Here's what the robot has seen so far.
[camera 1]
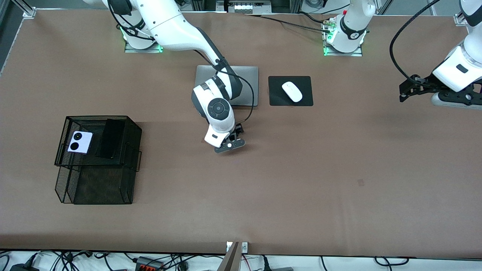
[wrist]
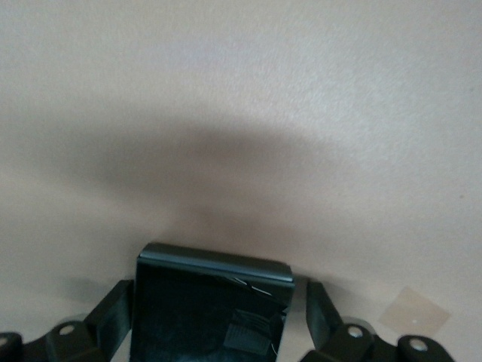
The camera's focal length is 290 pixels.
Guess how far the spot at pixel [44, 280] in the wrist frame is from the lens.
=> 151 mm.
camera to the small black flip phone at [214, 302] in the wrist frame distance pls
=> 132 mm.
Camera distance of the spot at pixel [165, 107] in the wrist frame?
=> 134 mm.
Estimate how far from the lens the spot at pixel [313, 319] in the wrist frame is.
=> 132 mm.
